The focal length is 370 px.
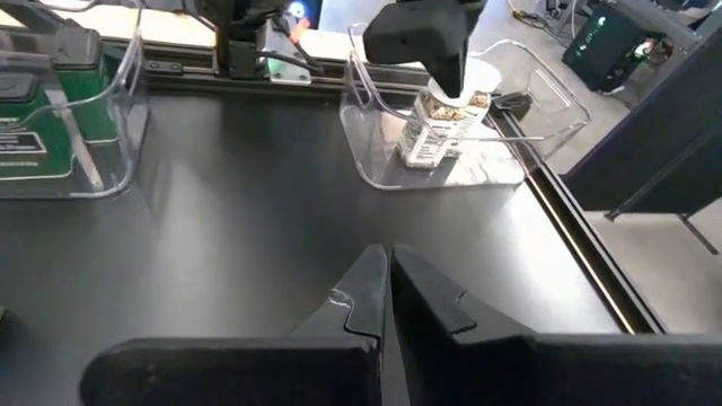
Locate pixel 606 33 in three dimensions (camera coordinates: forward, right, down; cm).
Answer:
(268.8, 183.0, -123.4)

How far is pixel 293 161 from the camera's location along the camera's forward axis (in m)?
0.396

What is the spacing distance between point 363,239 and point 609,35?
3.211m

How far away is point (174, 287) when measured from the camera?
0.922ft

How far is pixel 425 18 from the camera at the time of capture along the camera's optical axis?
0.749ft

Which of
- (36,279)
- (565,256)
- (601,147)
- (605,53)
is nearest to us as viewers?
(36,279)

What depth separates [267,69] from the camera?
451 mm

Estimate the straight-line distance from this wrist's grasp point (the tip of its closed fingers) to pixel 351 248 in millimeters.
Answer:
236

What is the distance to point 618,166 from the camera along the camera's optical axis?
1.470 m

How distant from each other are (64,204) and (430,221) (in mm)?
332

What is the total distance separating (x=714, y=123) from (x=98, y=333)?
1.892 m

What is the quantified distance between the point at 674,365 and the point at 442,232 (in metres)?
0.352

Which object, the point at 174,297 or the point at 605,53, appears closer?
the point at 174,297

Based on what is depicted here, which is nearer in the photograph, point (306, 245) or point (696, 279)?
point (306, 245)

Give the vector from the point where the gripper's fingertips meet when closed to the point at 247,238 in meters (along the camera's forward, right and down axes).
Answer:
(0.215, -0.109, 0.016)

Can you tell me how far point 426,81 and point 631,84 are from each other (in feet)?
10.416

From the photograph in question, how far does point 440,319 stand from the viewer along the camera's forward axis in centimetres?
6.4

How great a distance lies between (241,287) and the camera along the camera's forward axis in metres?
0.295

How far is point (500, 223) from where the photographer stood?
411 millimetres

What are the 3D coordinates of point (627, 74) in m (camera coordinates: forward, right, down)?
(2.723, 2.014, -0.936)

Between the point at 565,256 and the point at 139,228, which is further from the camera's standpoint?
the point at 565,256

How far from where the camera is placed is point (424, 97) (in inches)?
14.95

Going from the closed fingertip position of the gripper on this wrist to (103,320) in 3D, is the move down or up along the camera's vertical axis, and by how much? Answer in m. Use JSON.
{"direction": "down", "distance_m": 0.066}

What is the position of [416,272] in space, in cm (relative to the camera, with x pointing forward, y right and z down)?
(8.4, 1.3, 1.7)

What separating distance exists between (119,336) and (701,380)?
0.996 feet

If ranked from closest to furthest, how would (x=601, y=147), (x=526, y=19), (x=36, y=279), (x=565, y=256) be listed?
(x=36, y=279) → (x=565, y=256) → (x=601, y=147) → (x=526, y=19)

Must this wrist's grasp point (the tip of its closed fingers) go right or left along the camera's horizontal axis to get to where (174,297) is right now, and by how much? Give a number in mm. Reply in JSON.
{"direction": "left", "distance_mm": 151}
